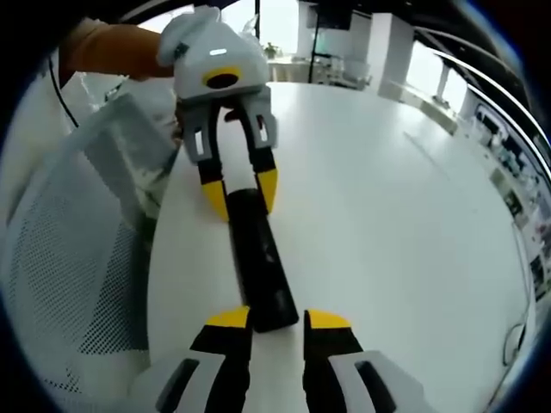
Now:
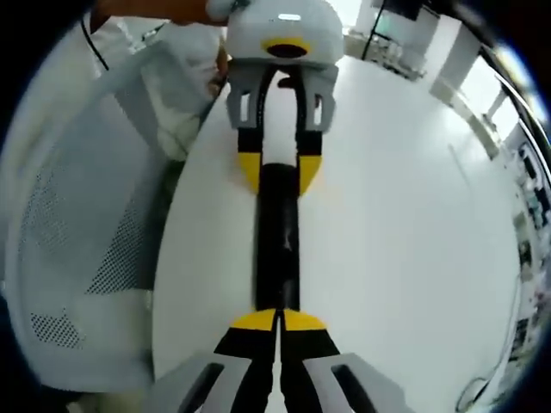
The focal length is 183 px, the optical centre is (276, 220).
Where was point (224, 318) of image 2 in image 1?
hidden
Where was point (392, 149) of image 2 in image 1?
[350, 154]
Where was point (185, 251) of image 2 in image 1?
[171, 290]
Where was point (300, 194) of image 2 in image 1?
[269, 212]
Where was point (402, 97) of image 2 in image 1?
[351, 106]
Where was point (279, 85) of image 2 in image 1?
[226, 119]
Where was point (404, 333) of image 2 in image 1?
[417, 317]
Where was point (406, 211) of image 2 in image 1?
[379, 203]
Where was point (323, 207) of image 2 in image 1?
[295, 221]
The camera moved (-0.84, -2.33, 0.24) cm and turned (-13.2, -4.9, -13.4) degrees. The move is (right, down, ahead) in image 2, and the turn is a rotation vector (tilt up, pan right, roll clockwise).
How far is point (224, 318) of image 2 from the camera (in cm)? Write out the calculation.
Same point in image 1: hidden, so can't triangulate
Depth ≈ 14.4 cm
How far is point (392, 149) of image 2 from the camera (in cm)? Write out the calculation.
Same point in image 1: (350, 154)
Lens distortion: too large to triangulate
Depth ≈ 23.8 cm
